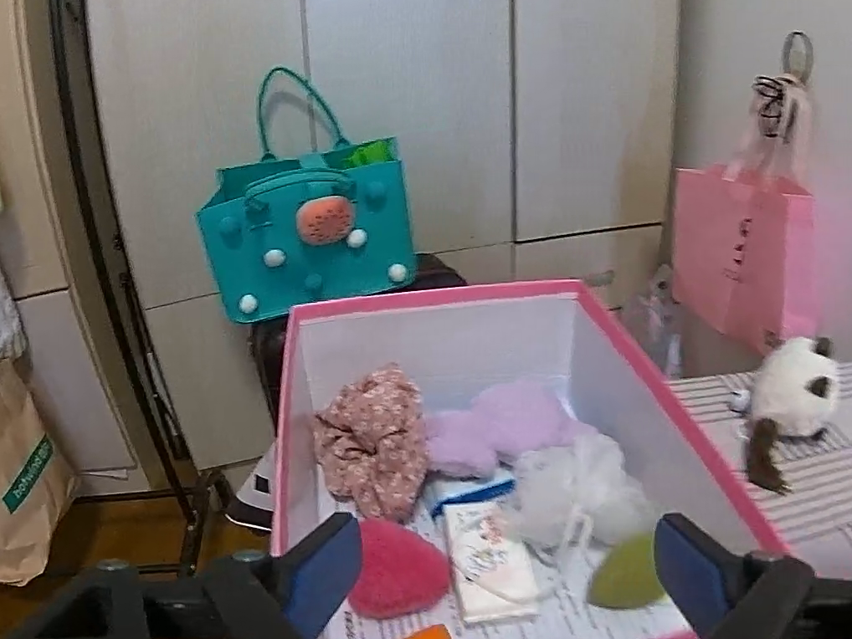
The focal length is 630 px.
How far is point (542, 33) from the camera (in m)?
0.975
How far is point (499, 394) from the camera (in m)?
0.419
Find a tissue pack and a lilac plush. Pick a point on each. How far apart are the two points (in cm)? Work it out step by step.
Tissue pack: pixel (492, 561), depth ≈ 33.5 cm
Lilac plush: pixel (505, 427), depth ≈ 39.6 cm
Offset across the image ≈ 7.0 cm
Depth offset = 39.6 − 33.5 = 6.1 cm
Distance = √(offset across the image² + depth offset²) = √(7.0² + 6.1²) = 9.3 cm
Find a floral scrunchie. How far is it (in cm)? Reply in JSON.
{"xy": [375, 444], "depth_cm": 37.2}
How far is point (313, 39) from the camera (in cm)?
85.3
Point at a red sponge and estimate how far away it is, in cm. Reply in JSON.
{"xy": [400, 569], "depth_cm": 31.8}
